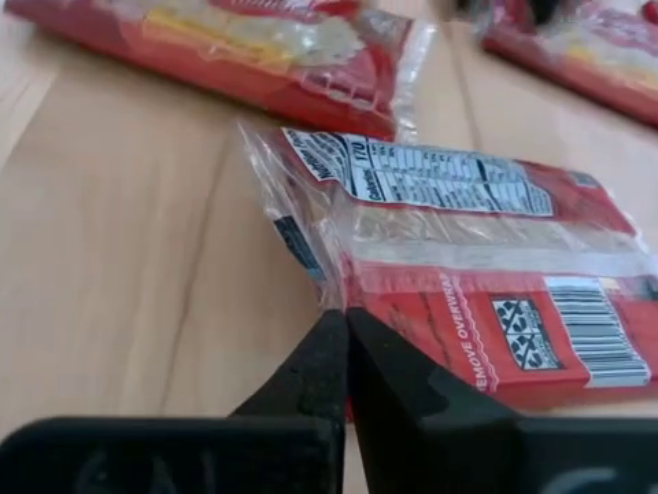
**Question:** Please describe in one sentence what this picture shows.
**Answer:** The picture shows several red packets in clear plastic wrapping on a light wooden surface, with a dark gripper in the foreground.

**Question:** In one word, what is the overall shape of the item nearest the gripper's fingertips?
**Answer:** Rectangular

**Question:** What depth would a depth sensor at the camera report for the surface at [172, 294]?
**Answer:** 129 millimetres

**Question:** What distance separates the surface at [196, 244] from the camera?
**Answer:** 141 millimetres

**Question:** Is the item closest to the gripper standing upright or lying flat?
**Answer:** Lying flat

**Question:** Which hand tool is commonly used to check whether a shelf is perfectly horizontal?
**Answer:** A spirit level

**Question:** How far is the bag at [474, 276] from me, looking through this camera?
**Answer:** 142 millimetres

